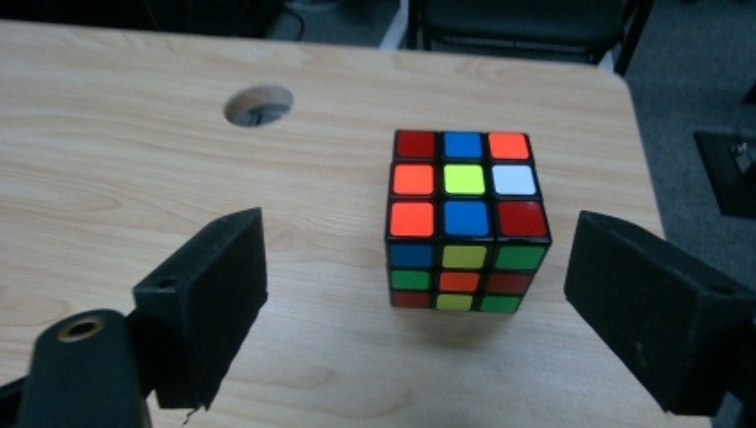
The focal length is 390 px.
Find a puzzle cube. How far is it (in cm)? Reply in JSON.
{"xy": [468, 223], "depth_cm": 13.4}
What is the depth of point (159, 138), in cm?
26.0
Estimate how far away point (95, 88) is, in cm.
30.3
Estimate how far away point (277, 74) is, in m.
0.300
